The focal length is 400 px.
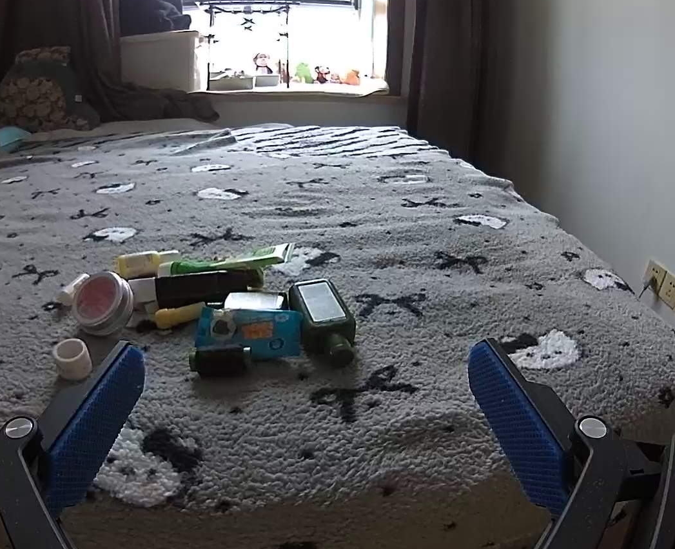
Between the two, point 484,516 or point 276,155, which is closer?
point 484,516

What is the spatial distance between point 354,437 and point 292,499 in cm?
6.4

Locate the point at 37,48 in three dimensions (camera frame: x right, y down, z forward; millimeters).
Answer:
(-1408, -1043, 1244)

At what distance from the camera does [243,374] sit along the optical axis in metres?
0.325

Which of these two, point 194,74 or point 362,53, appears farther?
point 362,53

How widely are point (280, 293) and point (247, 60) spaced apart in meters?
2.093

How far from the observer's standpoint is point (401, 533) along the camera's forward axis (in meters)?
0.234

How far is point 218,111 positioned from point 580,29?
163.4 centimetres

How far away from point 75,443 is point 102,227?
626mm

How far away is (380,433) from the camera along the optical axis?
276 millimetres

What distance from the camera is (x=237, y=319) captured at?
13.84 inches

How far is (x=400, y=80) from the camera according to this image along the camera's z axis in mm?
1741

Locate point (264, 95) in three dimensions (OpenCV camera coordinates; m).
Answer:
(-0.329, -0.815, 1.666)

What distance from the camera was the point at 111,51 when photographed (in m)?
1.352

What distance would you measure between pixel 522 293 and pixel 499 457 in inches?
9.65

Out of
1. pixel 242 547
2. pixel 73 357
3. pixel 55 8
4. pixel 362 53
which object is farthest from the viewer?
pixel 362 53

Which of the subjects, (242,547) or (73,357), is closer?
(242,547)

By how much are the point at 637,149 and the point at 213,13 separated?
2067 millimetres

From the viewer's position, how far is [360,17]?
2111 millimetres

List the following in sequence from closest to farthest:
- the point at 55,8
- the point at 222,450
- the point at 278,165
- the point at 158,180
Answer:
1. the point at 222,450
2. the point at 158,180
3. the point at 278,165
4. the point at 55,8

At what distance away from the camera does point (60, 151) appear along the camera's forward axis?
3.456 ft

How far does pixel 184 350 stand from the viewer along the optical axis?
13.87 inches

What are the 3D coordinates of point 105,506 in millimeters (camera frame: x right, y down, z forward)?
(-156, 169, 209)
